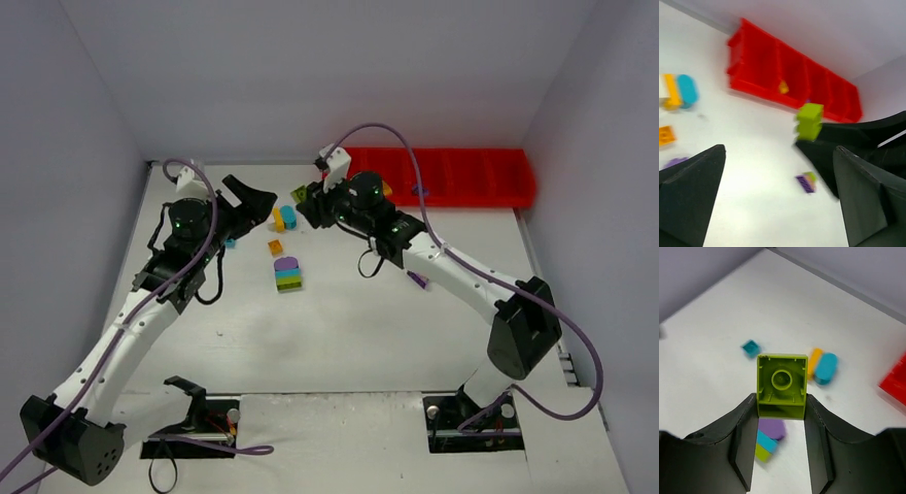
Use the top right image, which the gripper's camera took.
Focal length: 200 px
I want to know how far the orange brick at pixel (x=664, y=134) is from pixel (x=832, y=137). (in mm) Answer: 293 millimeters.
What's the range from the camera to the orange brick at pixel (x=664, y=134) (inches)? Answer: 14 inches.
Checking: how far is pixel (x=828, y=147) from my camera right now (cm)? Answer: 21 centimeters.
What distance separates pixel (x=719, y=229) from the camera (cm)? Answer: 39 centimeters.
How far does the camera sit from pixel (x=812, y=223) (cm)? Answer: 57 centimeters.
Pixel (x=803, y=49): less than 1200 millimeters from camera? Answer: Yes.
